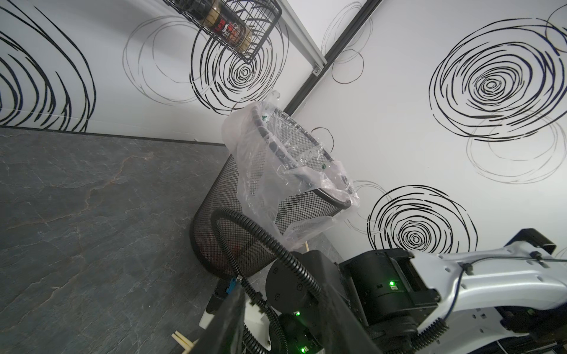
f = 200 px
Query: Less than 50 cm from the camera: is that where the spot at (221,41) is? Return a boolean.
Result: true
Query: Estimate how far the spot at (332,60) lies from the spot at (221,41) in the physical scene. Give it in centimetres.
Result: 61.3 cm
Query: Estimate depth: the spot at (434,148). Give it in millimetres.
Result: 647 mm
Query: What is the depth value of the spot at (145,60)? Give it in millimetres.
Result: 406 mm
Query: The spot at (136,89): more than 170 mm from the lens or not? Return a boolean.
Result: true
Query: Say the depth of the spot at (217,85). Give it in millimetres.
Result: 559 mm
